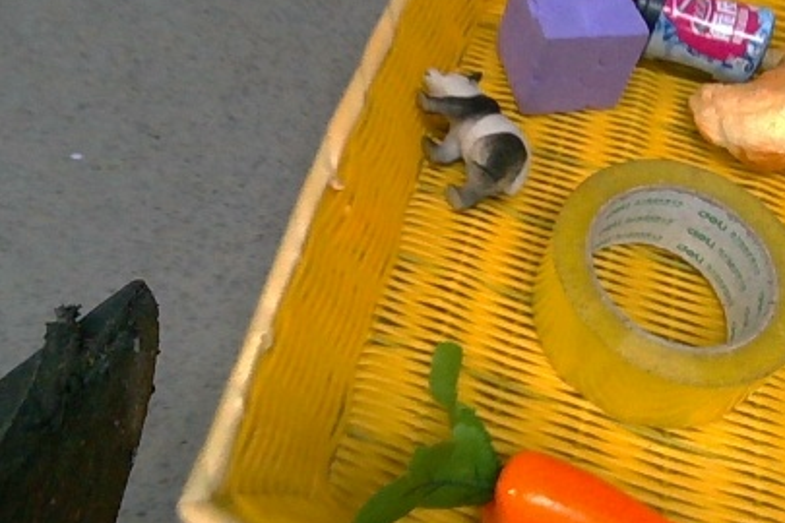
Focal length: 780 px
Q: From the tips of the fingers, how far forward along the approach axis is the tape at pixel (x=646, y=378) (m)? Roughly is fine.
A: 0.14 metres.
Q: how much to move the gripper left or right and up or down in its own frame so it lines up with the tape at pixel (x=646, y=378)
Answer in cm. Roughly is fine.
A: Right 9 centimetres, down 15 centimetres.
